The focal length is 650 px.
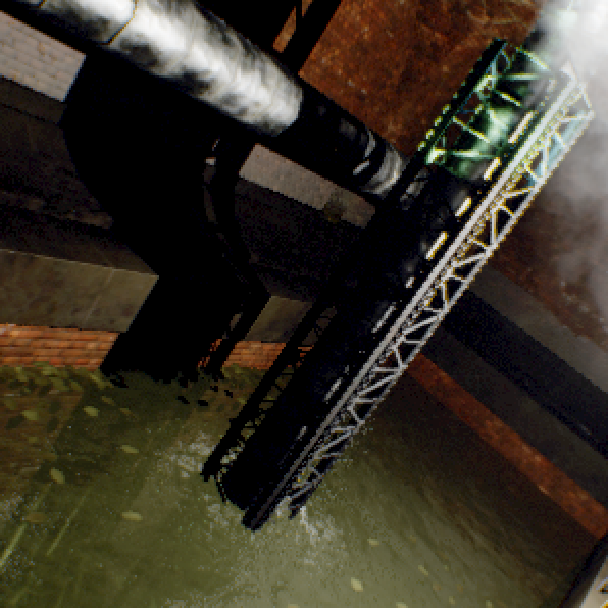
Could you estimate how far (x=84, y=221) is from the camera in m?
6.53

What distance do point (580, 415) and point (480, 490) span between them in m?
2.55

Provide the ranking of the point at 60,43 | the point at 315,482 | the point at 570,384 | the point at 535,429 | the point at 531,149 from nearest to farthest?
the point at 531,149
the point at 315,482
the point at 60,43
the point at 535,429
the point at 570,384

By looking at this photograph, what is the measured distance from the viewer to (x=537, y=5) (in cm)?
841

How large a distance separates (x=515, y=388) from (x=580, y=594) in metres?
6.40

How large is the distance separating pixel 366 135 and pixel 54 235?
10.6 ft

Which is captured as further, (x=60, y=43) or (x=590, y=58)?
(x=60, y=43)

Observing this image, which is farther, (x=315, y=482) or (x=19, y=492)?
(x=19, y=492)

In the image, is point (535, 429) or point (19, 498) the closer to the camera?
point (19, 498)

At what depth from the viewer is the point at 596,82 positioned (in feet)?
29.7

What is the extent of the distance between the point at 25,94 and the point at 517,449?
1008 centimetres

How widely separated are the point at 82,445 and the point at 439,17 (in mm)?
8036

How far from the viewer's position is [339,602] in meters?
12.1

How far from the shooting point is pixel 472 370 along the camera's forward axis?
42.0 feet

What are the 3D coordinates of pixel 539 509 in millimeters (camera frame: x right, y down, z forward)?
(4413, 3843, 11944)

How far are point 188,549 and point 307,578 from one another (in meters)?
6.75

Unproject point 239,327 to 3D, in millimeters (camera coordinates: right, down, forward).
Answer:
(-773, 301, 8017)

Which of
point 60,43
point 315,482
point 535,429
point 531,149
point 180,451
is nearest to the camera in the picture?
point 531,149

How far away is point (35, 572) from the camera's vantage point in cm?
800

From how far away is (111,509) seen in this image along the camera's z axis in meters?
8.72

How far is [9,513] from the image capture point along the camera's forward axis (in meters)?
7.23

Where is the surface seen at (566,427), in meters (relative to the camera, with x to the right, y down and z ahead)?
(4.83, 2.28, 11.78)

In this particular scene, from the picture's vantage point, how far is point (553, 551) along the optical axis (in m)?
11.7
